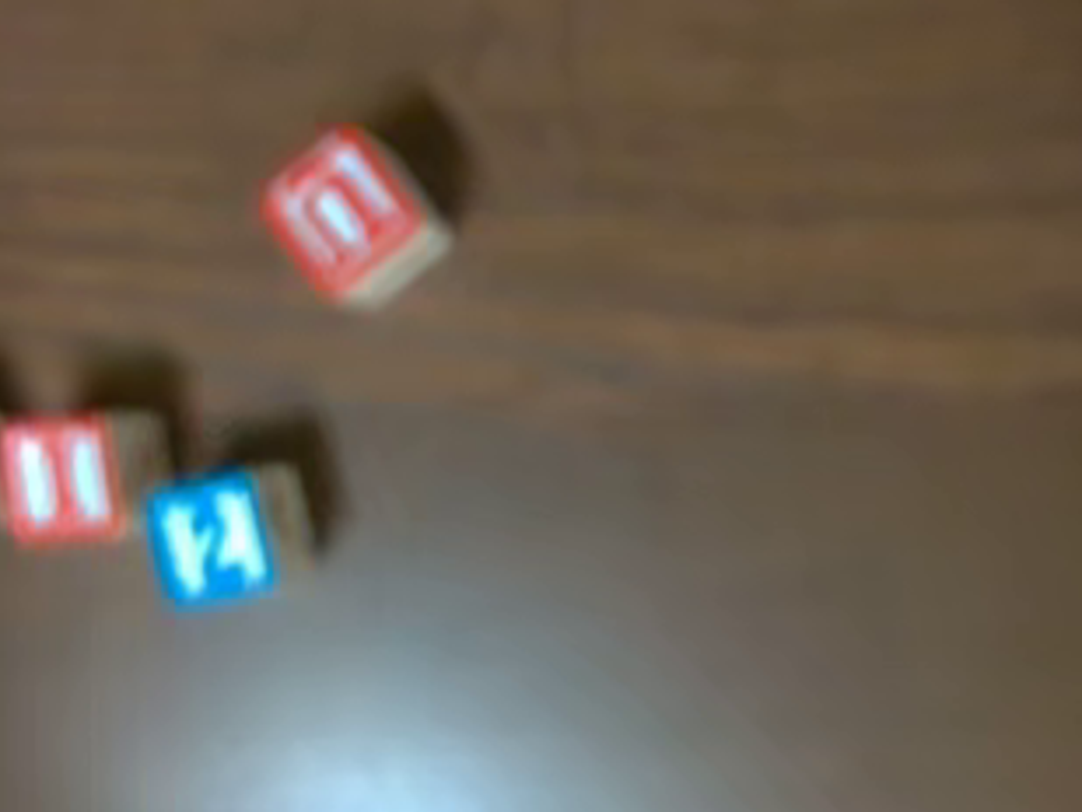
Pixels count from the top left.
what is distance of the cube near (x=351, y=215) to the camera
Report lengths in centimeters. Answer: Somewhere near 27.3 centimetres.
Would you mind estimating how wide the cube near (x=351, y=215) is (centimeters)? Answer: Looks like 3.4 centimetres.
